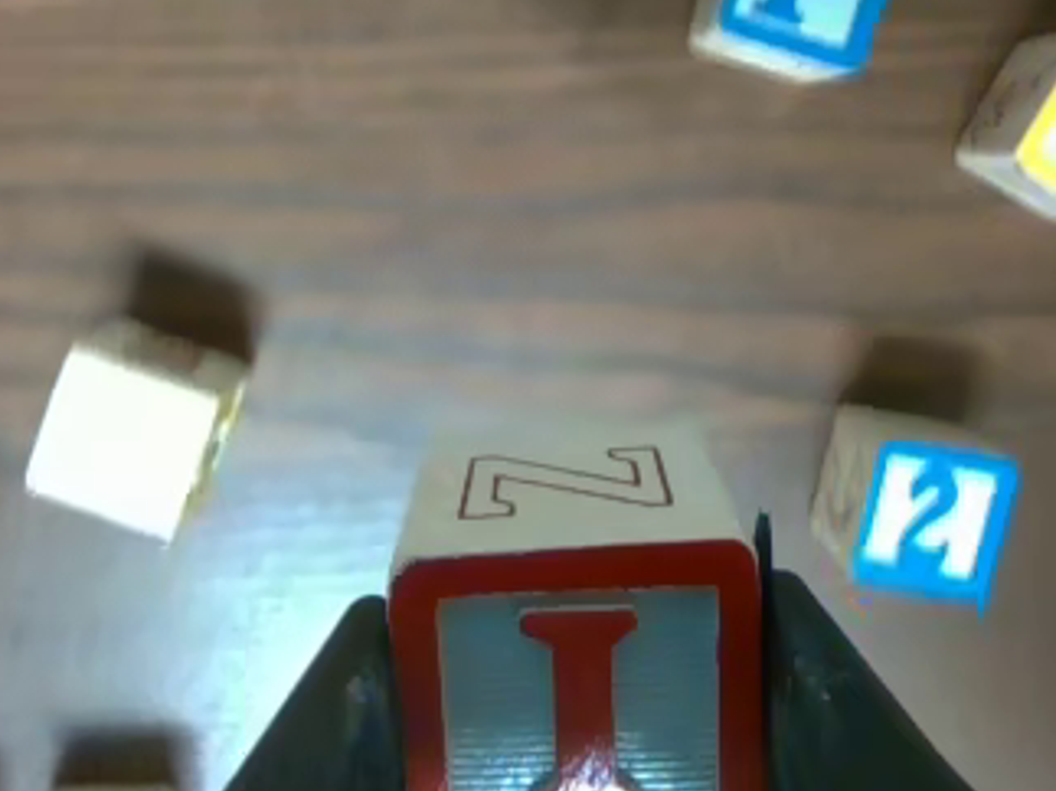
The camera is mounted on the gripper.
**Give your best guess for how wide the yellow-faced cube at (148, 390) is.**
Best guess: 3.2 cm.

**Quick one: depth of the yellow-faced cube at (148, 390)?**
It's roughly 20.2 cm from the lens.

